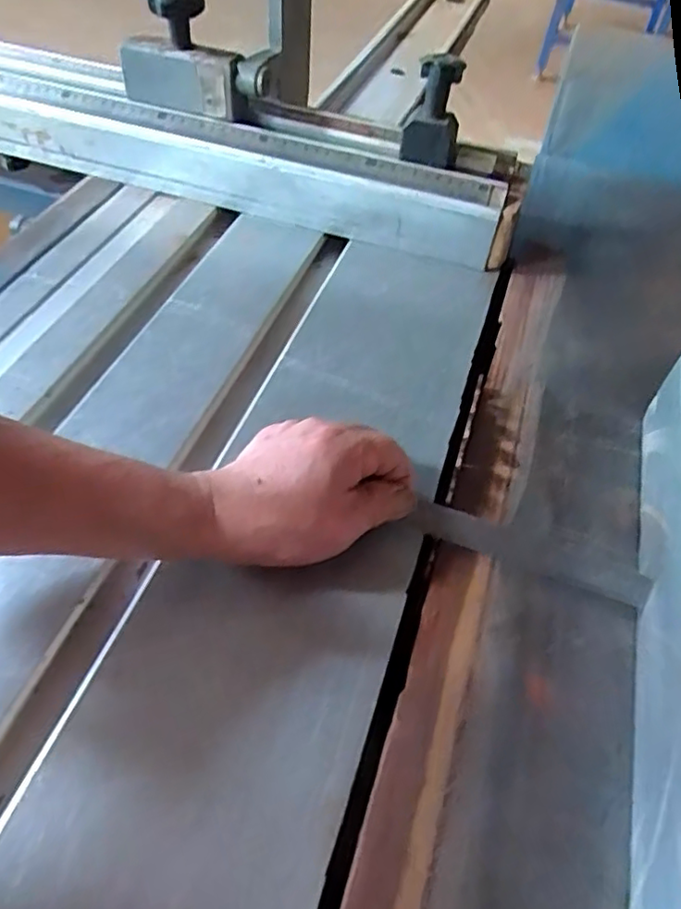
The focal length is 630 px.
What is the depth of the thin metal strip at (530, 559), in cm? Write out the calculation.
Edge pixels: (412, 509), (650, 588)
True span ≈ 14.9 cm
Span in the image = √((650 − 412)² + (588 − 509)²) = 251 px
Depth = focal length × true span ÷ span in the image = 630 × 14.9 ÷ 251 = 37.4 cm
